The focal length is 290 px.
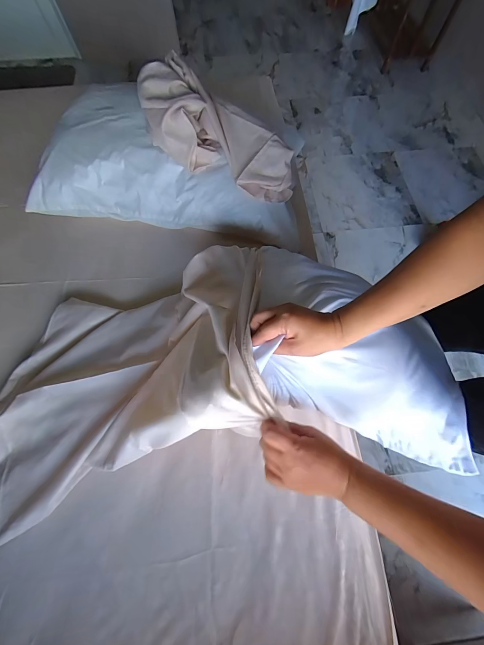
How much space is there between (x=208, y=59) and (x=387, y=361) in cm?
234.8

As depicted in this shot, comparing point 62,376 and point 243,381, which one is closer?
point 243,381

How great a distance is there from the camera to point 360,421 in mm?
448

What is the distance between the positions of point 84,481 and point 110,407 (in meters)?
0.124

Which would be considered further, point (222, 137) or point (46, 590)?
point (222, 137)

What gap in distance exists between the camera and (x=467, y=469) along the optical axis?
1.754ft

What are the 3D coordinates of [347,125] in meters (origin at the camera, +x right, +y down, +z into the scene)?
(0.646, -1.208, 1.583)

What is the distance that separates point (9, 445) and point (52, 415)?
0.085 meters

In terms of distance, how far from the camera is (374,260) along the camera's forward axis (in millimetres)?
1271

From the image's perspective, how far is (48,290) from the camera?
0.660m

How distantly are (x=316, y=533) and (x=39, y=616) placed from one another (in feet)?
1.437

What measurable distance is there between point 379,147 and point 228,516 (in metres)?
1.827

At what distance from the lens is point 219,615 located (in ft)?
1.580

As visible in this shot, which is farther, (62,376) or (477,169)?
(477,169)

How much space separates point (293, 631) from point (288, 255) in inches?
23.33

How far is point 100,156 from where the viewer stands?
2.047ft

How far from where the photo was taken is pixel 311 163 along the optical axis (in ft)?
4.835

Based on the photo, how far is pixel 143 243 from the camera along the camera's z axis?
69.6 cm

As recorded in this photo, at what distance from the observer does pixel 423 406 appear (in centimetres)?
49.2

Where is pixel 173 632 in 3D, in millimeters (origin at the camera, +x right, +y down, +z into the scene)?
(-100, 451, 482)

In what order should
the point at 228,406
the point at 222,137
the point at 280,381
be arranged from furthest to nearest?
1. the point at 222,137
2. the point at 280,381
3. the point at 228,406

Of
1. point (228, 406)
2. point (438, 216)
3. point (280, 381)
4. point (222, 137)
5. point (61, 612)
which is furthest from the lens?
point (438, 216)

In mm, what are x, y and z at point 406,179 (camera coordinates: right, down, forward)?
(902, -797, 1450)
